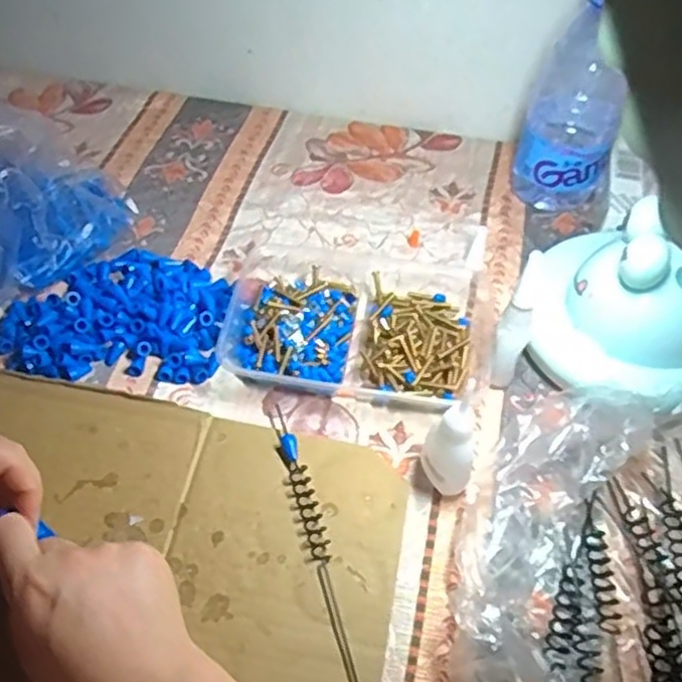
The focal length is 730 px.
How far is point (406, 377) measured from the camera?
46.7cm

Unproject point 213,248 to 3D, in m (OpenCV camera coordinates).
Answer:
(-0.098, -0.068, 0.555)

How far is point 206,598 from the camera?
0.38 meters

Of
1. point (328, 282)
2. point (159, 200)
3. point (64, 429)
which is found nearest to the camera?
point (64, 429)

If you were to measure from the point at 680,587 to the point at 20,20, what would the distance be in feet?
2.80

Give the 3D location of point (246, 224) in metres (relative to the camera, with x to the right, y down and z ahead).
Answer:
(-0.075, -0.089, 0.575)

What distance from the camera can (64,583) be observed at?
314 mm

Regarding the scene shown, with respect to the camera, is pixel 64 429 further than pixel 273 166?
No

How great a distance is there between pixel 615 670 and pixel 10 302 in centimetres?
44.0

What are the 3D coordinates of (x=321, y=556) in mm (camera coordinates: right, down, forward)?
(-12, 120, 396)

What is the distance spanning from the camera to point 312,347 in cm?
47.6

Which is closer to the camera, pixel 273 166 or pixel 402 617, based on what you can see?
pixel 402 617

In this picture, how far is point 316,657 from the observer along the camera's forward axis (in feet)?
1.19

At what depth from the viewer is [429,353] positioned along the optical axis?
47.8 centimetres

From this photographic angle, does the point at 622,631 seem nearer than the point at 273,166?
Yes

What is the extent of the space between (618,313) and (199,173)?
1.144ft

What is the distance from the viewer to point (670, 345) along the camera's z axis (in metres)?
0.46

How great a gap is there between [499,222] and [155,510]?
0.34 m

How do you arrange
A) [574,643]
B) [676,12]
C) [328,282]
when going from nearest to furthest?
[676,12]
[574,643]
[328,282]

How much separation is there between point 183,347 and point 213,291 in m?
0.06

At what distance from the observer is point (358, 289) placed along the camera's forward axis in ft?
1.72

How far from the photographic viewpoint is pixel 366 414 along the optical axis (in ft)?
1.52

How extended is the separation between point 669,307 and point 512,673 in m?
0.23
